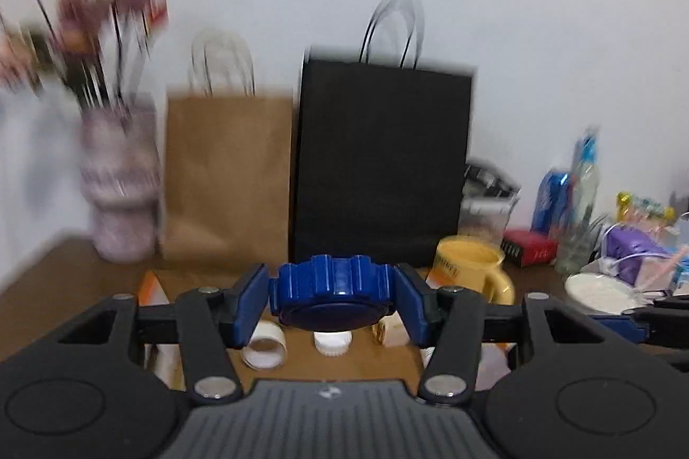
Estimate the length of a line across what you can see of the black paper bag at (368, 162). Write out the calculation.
Real size ≈ 25.3 cm
Opposite edges: (297, 157), (464, 170)
Apparent size = √((464 - 297)² + (170 - 157)²) = 168 px
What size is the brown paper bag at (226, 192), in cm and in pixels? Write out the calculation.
Real size ≈ 26.9 cm
Opposite edges: (223, 265), (231, 92)
Apparent size = √((231 - 223)² + (265 - 92)²) = 173 px
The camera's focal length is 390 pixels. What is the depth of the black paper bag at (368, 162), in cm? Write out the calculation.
Depth = focal length × real size / apparent size = 390 × 25.3 / 168 = 58.7 cm
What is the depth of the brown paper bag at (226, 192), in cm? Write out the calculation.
Depth = focal length × real size / apparent size = 390 × 26.9 / 173 = 60.6 cm
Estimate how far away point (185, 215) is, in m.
0.600
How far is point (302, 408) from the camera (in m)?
0.055
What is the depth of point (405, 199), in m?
0.581
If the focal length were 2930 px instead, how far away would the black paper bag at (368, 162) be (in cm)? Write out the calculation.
Depth = focal length × real size / apparent size = 2930 × 25.3 / 168 = 441.2 cm
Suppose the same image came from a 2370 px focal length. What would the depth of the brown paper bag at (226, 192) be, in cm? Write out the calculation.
Depth = focal length × real size / apparent size = 2370 × 26.9 / 173 = 368.5 cm
